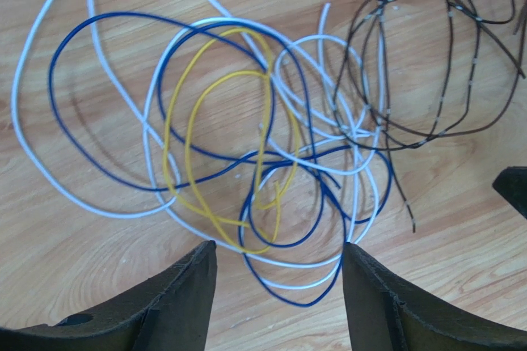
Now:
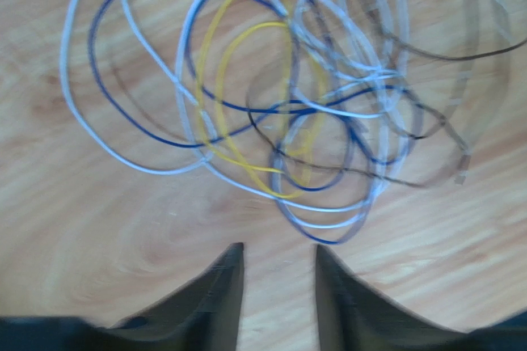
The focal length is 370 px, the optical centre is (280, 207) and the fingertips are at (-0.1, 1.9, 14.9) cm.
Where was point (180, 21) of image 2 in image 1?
[154, 59]
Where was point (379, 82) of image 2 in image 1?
[354, 140]
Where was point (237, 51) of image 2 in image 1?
[212, 96]
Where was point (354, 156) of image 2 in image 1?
[325, 212]
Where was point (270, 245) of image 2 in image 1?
[230, 300]
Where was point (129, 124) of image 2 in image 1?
[84, 160]
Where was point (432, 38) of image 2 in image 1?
[406, 104]
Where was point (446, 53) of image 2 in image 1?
[419, 119]
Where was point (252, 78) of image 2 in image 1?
[224, 125]
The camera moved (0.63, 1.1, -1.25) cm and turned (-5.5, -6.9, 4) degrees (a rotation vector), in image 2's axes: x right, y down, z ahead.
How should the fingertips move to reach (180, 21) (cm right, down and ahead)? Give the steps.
Match in image 1: (154, 59)
Lens distortion: small
Without the rotation = (154, 59) rotated by (5.5, 6.9, -4) degrees = (187, 30)
Parallax in y = 30 - 21 = 9 px, too small to triangulate
Depth ≈ 19.9 cm
Right of the camera ≈ -5.5 cm
Down from the camera ≈ -10.1 cm
Offset = (right, down, depth) - fingertips = (-5.5, -10.1, 19.9) - (-0.1, 1.9, 14.9) = (-5.4, -12.0, 5.0) cm
Would the fingertips close on that exact spot? no
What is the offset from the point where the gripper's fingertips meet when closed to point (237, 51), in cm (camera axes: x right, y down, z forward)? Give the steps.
Match in image 1: (212, 96)
Lens distortion: small
Without the rotation = (212, 96) rotated by (5.5, 6.9, -4) degrees = (247, 62)
Parallax in y = 62 - 51 = 11 px
Pixels from centre = 62 - 207 = -145 px
Depth = (focal length * move down - pixels from centre * move ahead) / parallax = (370 * 1.1 - (-145) * (-1.25)) / 11 = (407 - 181.25) / 11 = 225.75 / 11 = 20.5 cm
Right of the camera = (x - centre x) * depth / focal length = (237 - 280) * 20.5 / 370 = -2.4 cm
Down from the camera = (y - centre y) * depth / focal length = (51 - 207) * 20.5 / 370 = -8.6 cm
Offset = (right, down, depth) - fingertips = (-2.4, -8.6, 20.5) - (-0.1, 1.9, 14.9) = (-2.3, -10.5, 5.6) cm
Would the fingertips close on that exact spot? no
